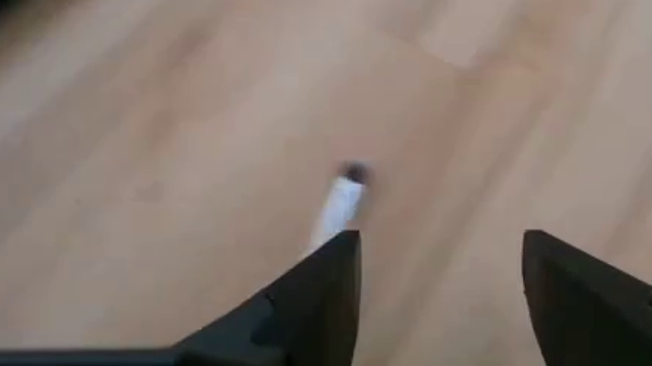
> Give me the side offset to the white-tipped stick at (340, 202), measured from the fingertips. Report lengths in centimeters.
2.7 left
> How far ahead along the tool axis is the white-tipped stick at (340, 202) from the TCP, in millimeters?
34
